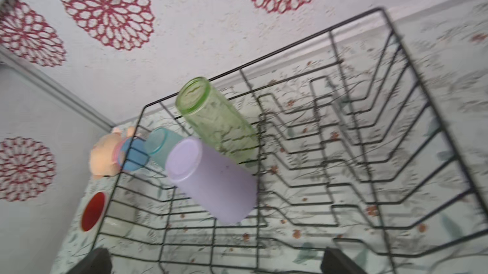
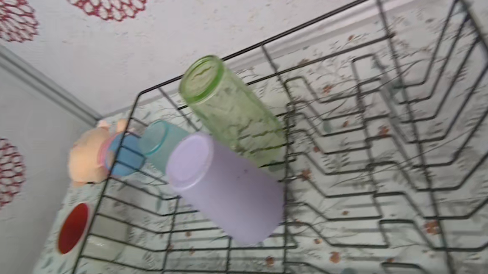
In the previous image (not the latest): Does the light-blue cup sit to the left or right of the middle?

left

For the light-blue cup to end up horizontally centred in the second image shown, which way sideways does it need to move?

right

